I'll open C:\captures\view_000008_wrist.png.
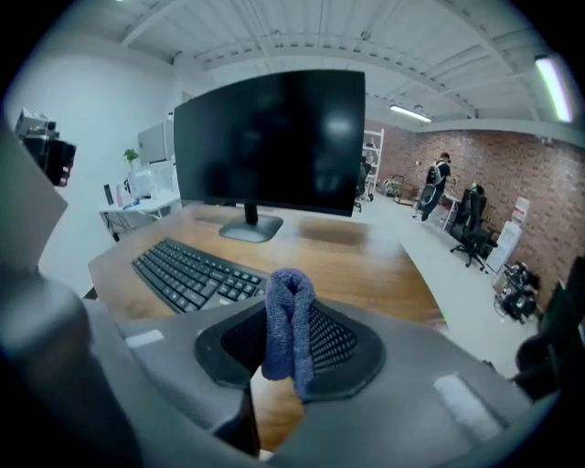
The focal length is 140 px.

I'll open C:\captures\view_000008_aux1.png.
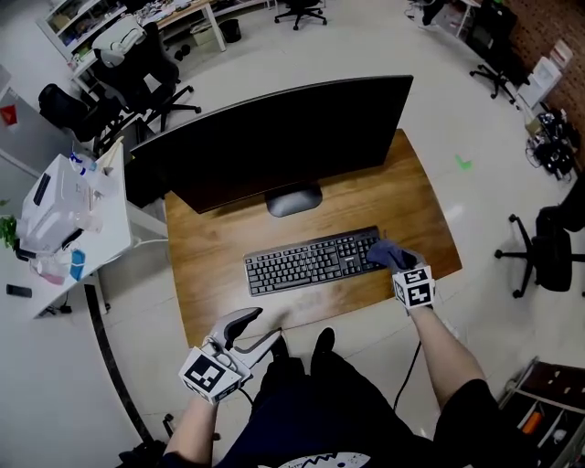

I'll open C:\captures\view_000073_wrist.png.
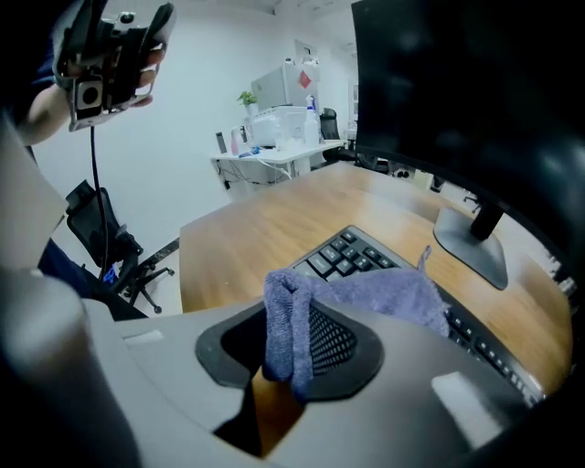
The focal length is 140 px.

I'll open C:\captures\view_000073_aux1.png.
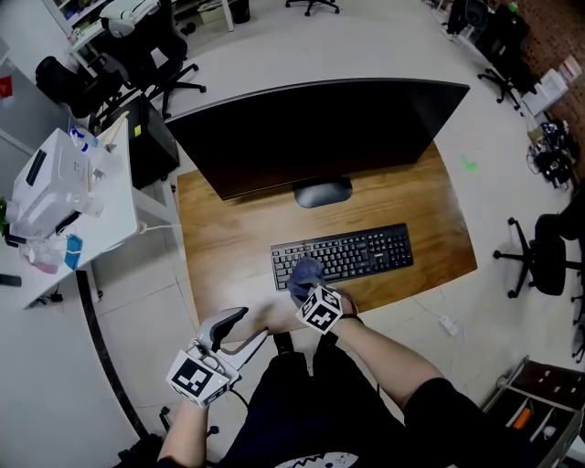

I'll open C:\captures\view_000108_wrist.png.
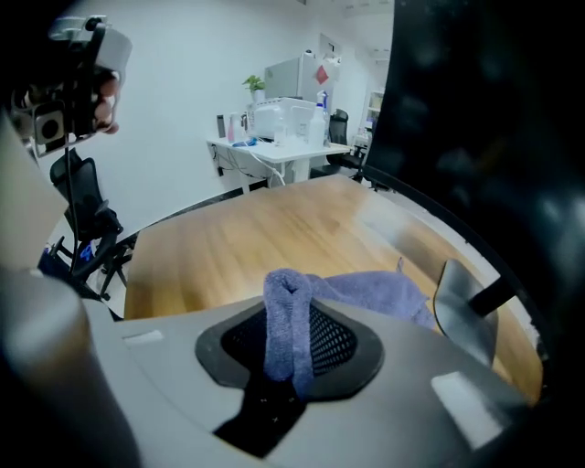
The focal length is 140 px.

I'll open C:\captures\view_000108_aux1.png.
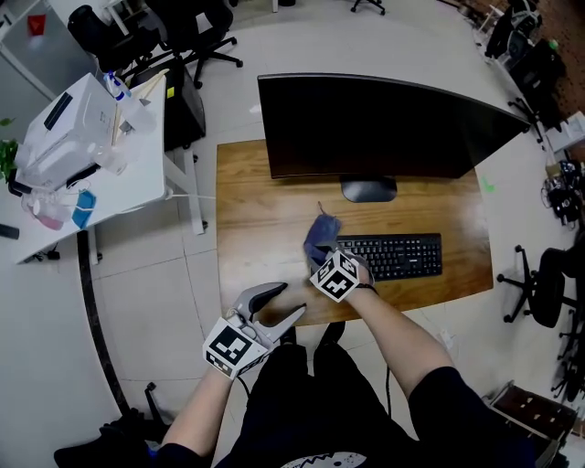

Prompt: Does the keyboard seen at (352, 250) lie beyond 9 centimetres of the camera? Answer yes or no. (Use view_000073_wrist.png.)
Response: Yes.

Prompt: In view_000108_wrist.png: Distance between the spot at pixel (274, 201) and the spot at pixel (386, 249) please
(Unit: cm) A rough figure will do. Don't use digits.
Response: Twenty-five centimetres.

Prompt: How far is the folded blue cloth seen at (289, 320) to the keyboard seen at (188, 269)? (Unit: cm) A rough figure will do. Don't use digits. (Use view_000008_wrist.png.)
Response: Twenty-seven centimetres.

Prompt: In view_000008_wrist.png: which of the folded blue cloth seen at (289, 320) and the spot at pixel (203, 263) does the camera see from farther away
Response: The spot at pixel (203, 263).

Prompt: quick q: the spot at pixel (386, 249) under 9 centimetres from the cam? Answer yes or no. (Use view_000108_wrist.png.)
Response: No.

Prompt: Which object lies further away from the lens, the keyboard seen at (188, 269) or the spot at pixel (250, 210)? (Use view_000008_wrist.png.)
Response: The spot at pixel (250, 210).

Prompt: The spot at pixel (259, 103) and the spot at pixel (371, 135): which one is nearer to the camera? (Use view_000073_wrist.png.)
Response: The spot at pixel (371, 135).

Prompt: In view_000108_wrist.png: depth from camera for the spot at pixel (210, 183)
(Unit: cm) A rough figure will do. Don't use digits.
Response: One hundred thirty-three centimetres.

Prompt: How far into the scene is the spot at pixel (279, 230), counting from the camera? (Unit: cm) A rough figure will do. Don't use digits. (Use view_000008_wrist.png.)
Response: Forty-four centimetres.

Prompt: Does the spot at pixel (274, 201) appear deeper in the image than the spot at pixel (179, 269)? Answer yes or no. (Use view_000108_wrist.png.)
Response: Yes.

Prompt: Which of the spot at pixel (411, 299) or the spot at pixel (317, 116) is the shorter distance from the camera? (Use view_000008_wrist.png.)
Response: The spot at pixel (411, 299).

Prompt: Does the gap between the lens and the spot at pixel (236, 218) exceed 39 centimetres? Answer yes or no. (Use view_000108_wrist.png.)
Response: No.

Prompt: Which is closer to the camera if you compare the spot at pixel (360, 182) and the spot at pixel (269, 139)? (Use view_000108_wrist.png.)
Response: The spot at pixel (269, 139).

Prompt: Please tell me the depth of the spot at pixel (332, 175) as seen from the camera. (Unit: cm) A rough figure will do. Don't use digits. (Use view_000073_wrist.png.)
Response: Forty-two centimetres.

